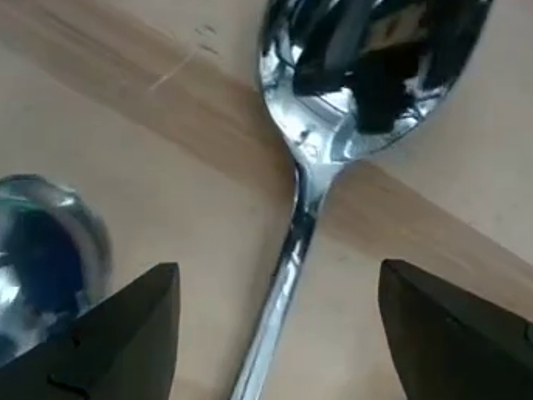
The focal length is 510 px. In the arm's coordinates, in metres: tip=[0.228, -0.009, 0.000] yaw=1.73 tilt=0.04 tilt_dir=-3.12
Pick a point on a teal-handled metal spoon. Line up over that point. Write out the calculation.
Teal-handled metal spoon: pixel (385, 20)
Where the gripper would land: (286, 263)
Gap right in the picture ~ 0.016 m
Gap up in the picture ~ 0.054 m
Picture right, in the arm's axes = (cos(yaw), sin(yaw)) = (cos(1.73), sin(1.73)) = (-0.159, 0.987)
Picture up, in the arm's axes = (-sin(yaw), cos(yaw)) = (-0.987, -0.159)
Move = gap right * picture right + gap up * picture up = 0.016 * (-0.159, 0.987) + 0.054 * (-0.987, -0.159) = (-0.056, 0.007) m
Target = tip + move = (0.228, -0.009) + (-0.056, 0.007) = (0.172, -0.002) m
Distance to move = sqrt((-0.056)**2 + 0.007**2) = 0.056 m
Lined up already (within 0.02 m)? 0.056 >= 0.02, so no
